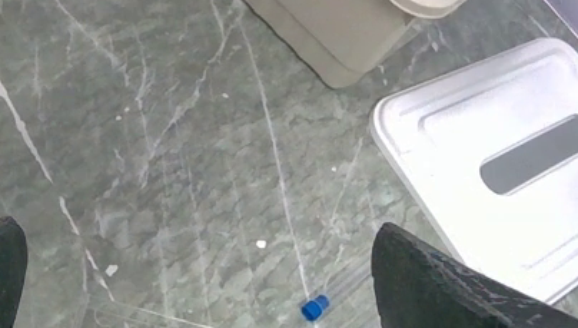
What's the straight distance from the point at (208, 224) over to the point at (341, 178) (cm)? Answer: 12.4 centimetres.
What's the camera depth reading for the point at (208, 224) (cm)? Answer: 45.2 centimetres.
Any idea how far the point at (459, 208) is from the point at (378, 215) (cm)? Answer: 7.2 centimetres.
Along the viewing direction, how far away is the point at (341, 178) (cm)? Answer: 51.6 centimetres.
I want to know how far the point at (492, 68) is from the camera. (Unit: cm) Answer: 62.9 centimetres.
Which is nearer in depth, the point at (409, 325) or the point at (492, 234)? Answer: The point at (409, 325).
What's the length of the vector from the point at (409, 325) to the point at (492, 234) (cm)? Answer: 43.4 centimetres.
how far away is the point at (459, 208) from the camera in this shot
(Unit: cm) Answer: 53.1 centimetres.
